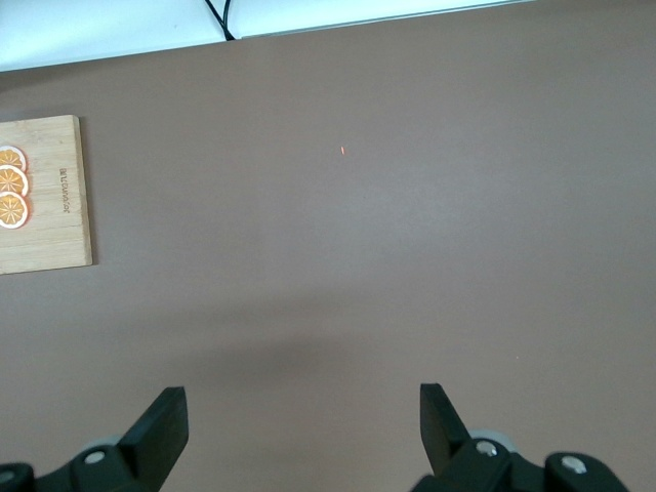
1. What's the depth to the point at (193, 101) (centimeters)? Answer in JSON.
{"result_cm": 62.0}
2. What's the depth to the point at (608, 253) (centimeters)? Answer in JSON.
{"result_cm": 58.9}
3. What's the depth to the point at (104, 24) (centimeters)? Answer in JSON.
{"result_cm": 61.3}
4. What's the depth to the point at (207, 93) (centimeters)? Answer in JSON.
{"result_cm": 61.9}
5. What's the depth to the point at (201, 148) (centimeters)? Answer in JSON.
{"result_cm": 62.0}
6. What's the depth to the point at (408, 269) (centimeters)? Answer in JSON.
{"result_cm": 60.4}
